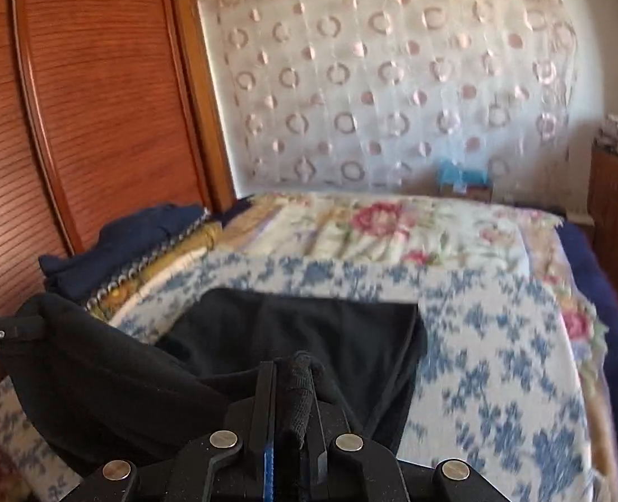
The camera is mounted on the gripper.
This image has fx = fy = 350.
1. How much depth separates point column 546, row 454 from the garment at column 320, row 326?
Around 14.8 centimeters deeper.
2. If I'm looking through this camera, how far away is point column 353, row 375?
The camera is 28.8 centimeters from point column 353, row 375.
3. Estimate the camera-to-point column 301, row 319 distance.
Its depth is about 34.3 centimeters.
